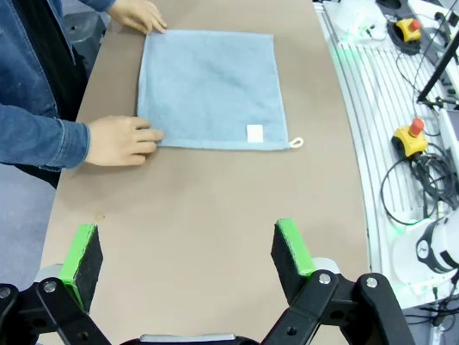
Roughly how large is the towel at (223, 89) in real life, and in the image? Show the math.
True size: about 31.3 cm
Endpoints: (139, 88), (279, 91)
Size in pixels = sqrt((279 - 139)^2 + (91 - 88)^2) = 140 px
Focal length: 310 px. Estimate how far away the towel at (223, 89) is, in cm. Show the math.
Distance = focal length * true size / size in pixels = 310 * 31.3 / 140 = 69.3 cm
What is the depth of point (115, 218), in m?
0.546
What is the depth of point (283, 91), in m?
0.667
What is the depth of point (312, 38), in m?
0.755
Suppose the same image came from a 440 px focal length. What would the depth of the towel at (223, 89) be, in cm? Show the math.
Distance = focal length * true size / size in pixels = 440 * 31.3 / 140 = 98.4 cm
